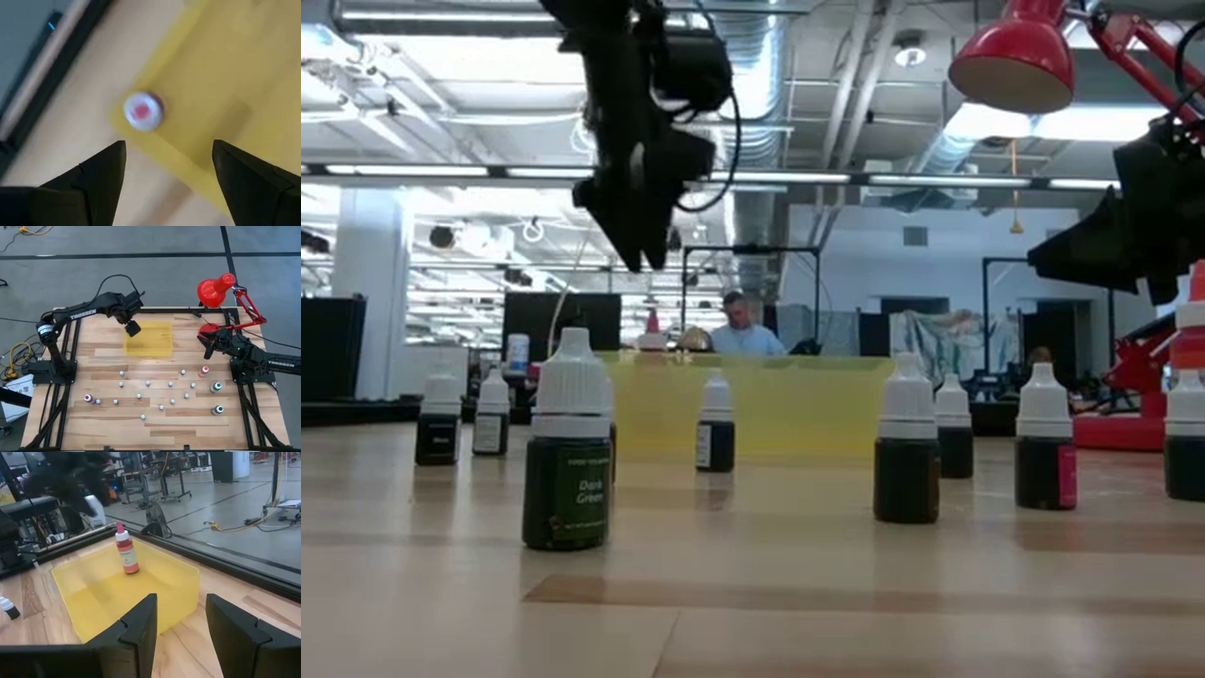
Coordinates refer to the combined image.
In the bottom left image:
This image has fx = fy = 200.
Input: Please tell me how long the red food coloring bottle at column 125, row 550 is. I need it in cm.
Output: 11.4 cm, roughly.
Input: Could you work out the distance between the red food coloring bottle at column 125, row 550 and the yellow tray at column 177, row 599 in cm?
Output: Straight line: 20.0 cm.
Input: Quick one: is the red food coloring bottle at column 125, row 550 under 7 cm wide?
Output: yes
